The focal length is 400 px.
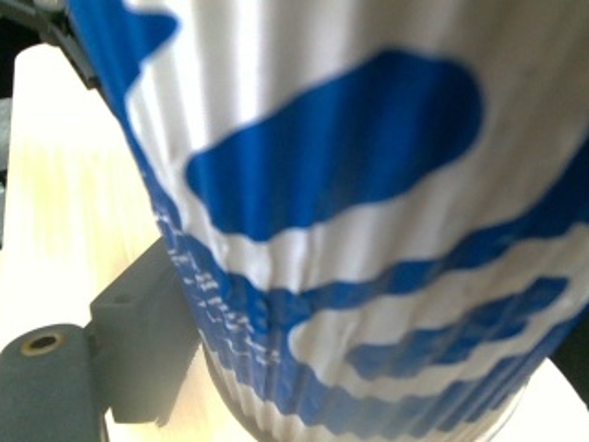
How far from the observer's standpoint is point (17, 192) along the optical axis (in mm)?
343

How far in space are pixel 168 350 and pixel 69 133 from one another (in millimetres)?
382

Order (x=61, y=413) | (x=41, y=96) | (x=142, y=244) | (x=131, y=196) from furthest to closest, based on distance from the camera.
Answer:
(x=41, y=96) → (x=131, y=196) → (x=142, y=244) → (x=61, y=413)

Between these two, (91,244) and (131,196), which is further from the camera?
(131,196)

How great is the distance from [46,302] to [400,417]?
274 mm

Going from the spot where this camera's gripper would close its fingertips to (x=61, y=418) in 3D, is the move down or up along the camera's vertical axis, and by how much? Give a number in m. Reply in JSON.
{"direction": "down", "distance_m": 0.017}

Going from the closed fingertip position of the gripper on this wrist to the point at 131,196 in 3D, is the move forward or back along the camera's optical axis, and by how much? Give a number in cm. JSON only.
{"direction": "forward", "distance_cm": 21.7}

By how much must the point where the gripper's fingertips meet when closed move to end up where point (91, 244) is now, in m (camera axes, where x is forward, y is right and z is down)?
(0.189, -0.164, 0.010)

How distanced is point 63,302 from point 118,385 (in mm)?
236

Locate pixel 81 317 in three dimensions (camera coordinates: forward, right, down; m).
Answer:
(0.262, -0.133, 0.061)

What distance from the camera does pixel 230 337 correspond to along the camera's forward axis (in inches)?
2.51

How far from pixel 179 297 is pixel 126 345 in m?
0.013

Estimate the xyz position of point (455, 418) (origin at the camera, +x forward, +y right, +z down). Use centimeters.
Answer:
(6.7, 2.8, 3.4)

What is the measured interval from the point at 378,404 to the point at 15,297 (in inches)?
11.49

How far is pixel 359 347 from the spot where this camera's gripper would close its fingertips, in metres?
0.058

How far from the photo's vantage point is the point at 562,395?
208 millimetres

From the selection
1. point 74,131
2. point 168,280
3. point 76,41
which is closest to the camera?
point 168,280

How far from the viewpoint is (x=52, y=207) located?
12.92 inches

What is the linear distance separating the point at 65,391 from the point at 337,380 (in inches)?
1.43

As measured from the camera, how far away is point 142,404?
0.228ft

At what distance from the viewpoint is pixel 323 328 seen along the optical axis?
2.11 inches

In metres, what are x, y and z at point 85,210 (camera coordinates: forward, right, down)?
(0.322, -0.161, -0.008)

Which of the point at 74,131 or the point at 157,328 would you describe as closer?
the point at 157,328

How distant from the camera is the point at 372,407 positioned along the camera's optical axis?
0.063 metres

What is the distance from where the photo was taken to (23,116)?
16.21 inches

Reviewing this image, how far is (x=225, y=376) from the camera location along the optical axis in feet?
0.240
